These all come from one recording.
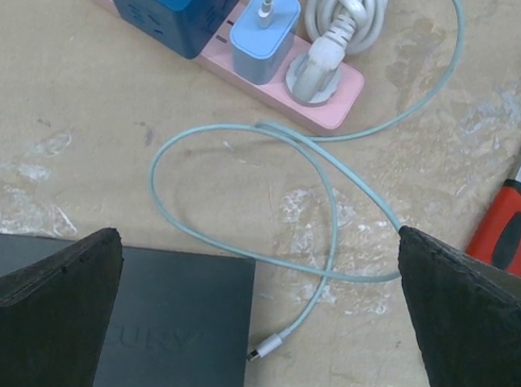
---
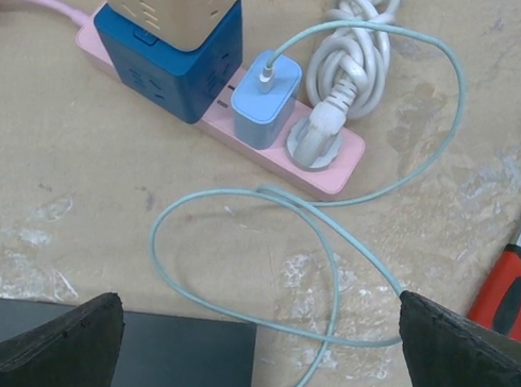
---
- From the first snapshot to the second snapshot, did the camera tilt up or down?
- Up
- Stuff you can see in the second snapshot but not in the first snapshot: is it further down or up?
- Up
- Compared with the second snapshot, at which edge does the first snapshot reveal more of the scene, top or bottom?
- Bottom
